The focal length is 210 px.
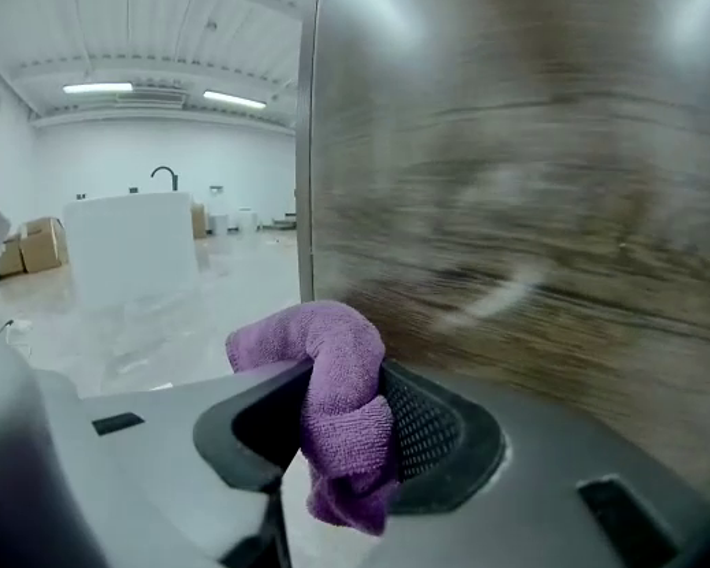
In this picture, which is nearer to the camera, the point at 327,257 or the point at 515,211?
the point at 515,211

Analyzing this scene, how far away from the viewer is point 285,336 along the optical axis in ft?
0.341

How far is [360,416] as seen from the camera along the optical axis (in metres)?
0.081

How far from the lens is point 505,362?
0.084m

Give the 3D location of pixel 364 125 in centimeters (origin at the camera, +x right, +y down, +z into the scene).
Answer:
(0.6, -8.8, 9.6)

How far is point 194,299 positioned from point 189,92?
4.053 meters

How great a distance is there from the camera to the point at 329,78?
0.328 ft

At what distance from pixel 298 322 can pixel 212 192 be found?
4.898 m

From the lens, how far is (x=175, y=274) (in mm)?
992

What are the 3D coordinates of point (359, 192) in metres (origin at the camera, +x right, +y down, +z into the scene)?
(0.003, -0.052, 0.111)

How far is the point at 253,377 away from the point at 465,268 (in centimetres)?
10.1

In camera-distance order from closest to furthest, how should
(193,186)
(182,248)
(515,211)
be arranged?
1. (515,211)
2. (182,248)
3. (193,186)

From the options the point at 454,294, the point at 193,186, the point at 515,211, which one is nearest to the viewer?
the point at 515,211

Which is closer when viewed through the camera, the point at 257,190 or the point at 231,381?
the point at 231,381

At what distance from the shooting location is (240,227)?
13.616 ft

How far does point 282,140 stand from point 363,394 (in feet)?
18.383

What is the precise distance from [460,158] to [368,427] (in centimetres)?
11.9

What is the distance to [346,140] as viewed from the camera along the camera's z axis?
107 mm

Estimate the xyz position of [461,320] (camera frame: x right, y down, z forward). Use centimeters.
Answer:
(5.1, 1.8, 9.3)

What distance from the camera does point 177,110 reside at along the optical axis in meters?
2.286

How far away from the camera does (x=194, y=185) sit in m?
3.236

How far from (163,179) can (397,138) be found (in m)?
4.869

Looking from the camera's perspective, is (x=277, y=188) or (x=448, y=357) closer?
(x=448, y=357)
